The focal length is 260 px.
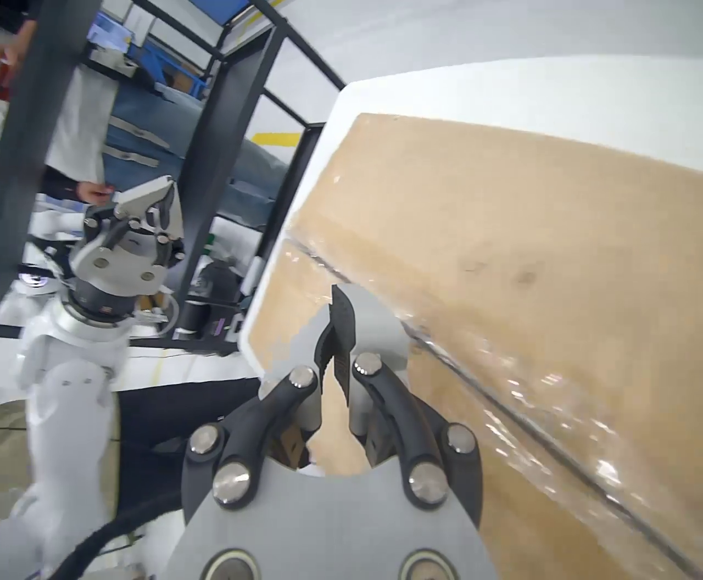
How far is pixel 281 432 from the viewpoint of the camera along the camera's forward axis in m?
0.074

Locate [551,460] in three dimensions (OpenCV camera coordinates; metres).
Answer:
(0.081, 0.065, 0.099)

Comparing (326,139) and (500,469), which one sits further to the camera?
(326,139)

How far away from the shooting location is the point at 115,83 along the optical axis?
606 millimetres

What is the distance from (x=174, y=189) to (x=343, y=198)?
149 millimetres

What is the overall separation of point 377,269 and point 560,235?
0.096 metres

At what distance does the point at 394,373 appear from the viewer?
91 millimetres

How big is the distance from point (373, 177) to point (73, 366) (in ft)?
1.155

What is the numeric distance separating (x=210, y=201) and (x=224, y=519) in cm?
63.1

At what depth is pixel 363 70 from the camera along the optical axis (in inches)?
54.86

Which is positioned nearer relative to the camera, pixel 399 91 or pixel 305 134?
pixel 399 91

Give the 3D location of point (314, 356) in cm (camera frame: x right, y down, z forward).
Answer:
(-1.0, 2.2, 9.3)

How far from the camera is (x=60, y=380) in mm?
258

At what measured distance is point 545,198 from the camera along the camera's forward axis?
0.386 ft

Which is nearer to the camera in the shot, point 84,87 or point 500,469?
point 500,469

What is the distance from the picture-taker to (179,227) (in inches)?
9.57

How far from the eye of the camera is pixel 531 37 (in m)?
0.853

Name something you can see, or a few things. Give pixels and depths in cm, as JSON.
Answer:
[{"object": "box", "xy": [494, 219], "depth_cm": 13.0}]
